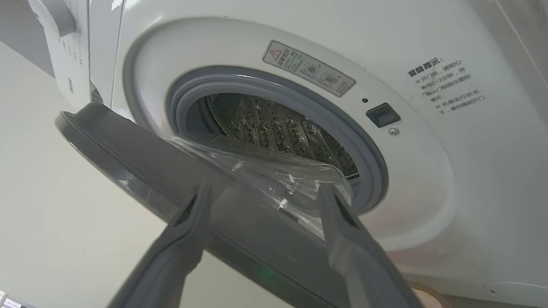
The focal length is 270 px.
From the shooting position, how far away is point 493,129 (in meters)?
0.192

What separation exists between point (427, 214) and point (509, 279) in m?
0.166

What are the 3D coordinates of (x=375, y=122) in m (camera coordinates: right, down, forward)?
(0.094, -0.029, 0.256)

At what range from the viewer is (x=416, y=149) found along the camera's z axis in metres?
0.263

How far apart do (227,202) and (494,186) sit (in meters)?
0.236

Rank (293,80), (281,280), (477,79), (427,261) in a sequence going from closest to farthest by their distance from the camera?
(281,280) → (477,79) → (293,80) → (427,261)

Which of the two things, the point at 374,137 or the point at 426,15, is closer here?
the point at 426,15

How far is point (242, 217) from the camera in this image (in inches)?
5.65

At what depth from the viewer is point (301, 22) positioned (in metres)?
0.178

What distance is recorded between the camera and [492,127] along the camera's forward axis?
0.191 metres

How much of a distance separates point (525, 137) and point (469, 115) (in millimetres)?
40

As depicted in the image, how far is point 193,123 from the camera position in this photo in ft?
1.390

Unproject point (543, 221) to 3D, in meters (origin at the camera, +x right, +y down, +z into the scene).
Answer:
(0.248, 0.063, 0.252)

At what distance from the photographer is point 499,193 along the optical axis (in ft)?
0.800

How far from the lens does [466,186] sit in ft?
0.834

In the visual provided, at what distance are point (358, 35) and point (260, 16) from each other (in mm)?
69

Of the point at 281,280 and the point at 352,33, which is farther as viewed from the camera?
the point at 352,33

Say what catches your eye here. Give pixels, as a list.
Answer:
- steel drum (278, 126)
